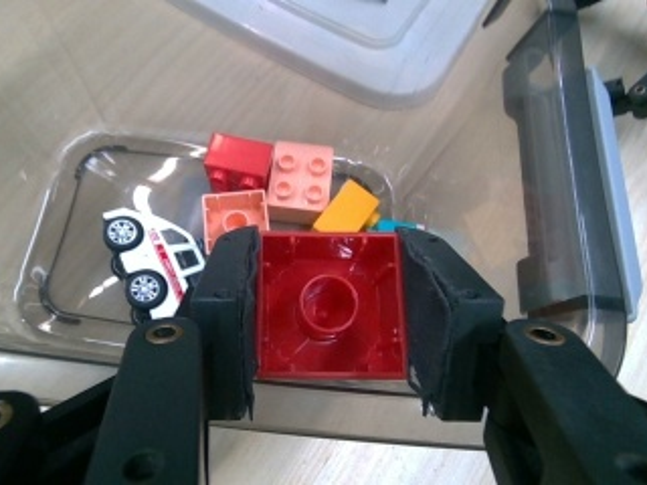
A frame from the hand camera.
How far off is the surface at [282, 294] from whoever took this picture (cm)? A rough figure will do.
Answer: 11 cm.
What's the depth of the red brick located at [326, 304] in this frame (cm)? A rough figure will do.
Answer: 10 cm.
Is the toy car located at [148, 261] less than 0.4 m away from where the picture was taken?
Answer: Yep.
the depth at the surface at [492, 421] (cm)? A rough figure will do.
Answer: 8 cm.
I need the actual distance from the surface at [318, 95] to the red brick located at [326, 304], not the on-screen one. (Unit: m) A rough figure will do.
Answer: 0.21 m.
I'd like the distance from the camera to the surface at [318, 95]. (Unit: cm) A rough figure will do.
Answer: 28 cm.
